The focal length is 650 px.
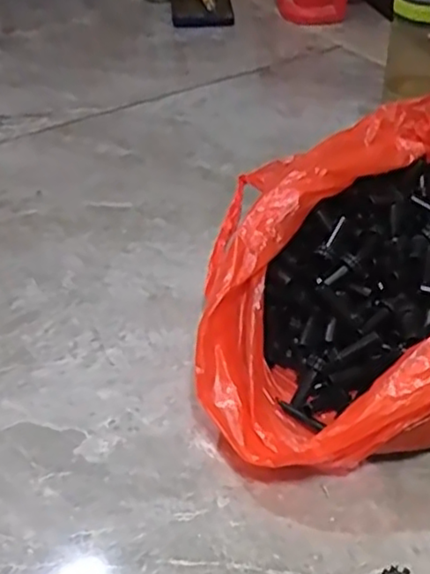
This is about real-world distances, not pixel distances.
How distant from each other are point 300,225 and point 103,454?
21.2 centimetres

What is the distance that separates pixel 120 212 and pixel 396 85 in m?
0.318

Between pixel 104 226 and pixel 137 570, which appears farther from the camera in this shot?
pixel 104 226

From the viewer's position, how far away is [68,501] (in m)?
0.407

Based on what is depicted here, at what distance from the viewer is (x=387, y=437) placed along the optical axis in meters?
0.377

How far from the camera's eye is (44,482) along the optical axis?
1.374ft

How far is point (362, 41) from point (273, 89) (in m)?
0.248

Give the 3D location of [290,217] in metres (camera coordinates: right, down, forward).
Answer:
(0.054, -0.048, 0.467)

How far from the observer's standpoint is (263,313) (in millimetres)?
452

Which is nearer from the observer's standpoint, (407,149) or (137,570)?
(137,570)

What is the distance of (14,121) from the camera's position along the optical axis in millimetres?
846

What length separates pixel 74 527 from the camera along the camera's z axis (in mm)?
391

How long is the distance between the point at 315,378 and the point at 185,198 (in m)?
0.297

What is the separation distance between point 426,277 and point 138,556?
264 millimetres

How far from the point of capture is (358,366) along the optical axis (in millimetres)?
444

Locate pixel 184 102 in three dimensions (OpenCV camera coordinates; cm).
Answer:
(-3.7, -23.1, 85.7)

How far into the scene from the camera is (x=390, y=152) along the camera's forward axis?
52.5 centimetres

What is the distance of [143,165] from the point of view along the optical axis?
2.462 ft

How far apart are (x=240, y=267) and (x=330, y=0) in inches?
31.02

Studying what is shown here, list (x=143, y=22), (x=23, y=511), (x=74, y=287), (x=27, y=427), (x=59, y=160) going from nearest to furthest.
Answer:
(x=23, y=511), (x=27, y=427), (x=74, y=287), (x=59, y=160), (x=143, y=22)

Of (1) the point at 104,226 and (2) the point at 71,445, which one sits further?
(1) the point at 104,226

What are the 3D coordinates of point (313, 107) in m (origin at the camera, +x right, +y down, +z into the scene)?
(0.126, -0.226, 0.850)

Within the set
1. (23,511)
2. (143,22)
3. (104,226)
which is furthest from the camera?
(143,22)
